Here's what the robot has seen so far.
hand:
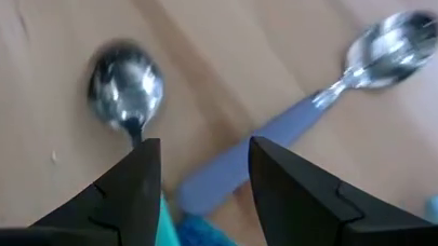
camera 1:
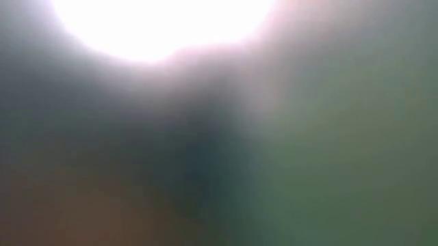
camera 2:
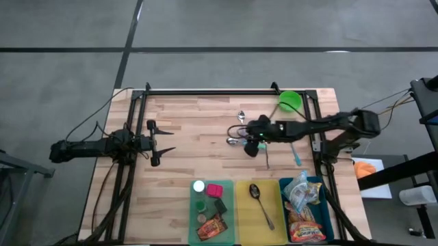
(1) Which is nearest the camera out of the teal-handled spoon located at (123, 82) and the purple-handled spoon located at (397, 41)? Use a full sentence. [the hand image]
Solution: Of the teal-handled spoon located at (123, 82) and the purple-handled spoon located at (397, 41), the one in front from the camera's view is the teal-handled spoon.
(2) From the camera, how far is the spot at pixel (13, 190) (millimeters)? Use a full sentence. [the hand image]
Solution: The camera is separated from the spot at pixel (13, 190) by 170 mm.
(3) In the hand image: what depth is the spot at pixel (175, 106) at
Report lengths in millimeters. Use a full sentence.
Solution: As far as I can tell, the spot at pixel (175, 106) is 196 mm from the camera.
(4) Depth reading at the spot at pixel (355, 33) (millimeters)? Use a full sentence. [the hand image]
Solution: Looking through the camera, the spot at pixel (355, 33) is about 228 mm away.
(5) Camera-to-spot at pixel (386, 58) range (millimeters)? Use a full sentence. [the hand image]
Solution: Seen from the camera, the spot at pixel (386, 58) lies at a depth of 217 mm.
